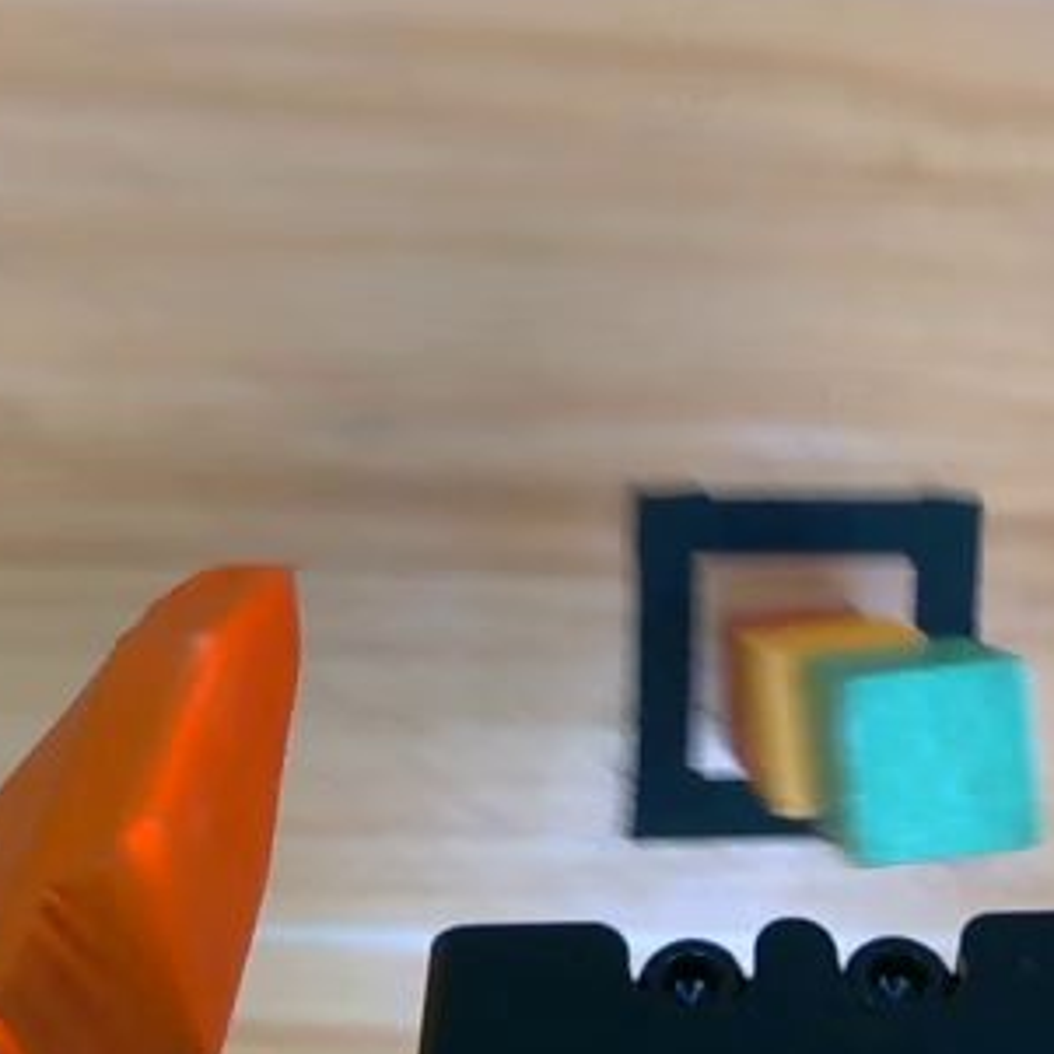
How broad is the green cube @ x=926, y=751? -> 1.8 inches
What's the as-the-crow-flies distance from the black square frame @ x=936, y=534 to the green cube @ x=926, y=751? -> 3.6 inches
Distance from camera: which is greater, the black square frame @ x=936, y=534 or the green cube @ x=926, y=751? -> the black square frame
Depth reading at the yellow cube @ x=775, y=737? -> 12.9 inches
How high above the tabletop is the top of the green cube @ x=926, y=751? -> 3.2 inches
